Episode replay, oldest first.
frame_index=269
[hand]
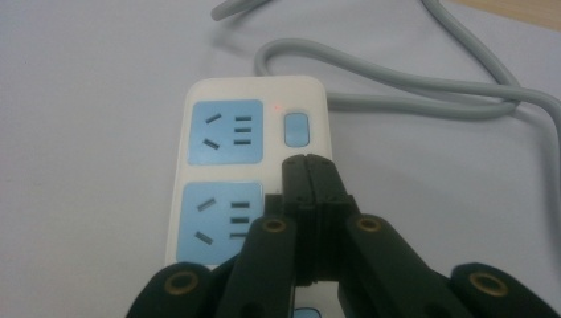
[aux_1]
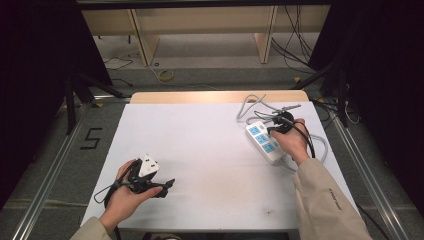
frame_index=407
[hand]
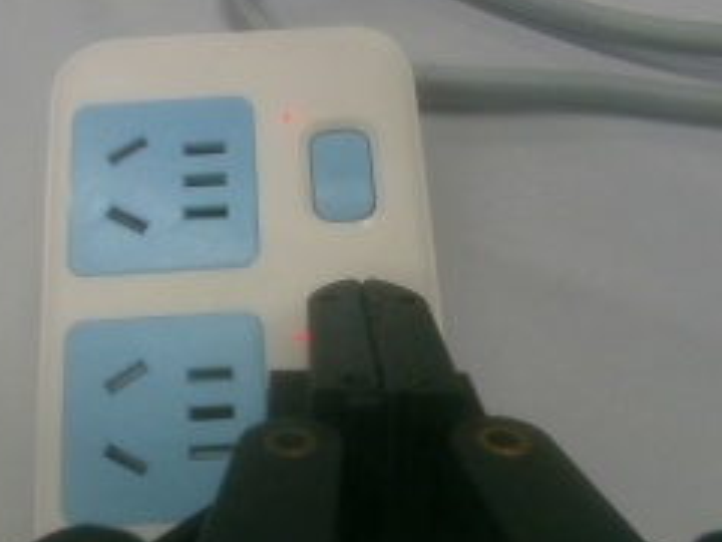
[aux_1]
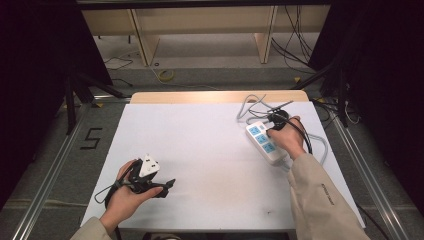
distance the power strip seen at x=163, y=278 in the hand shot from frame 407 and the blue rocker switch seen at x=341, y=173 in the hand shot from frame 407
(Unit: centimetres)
4
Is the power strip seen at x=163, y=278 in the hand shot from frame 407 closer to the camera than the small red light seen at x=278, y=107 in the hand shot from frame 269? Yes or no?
Yes
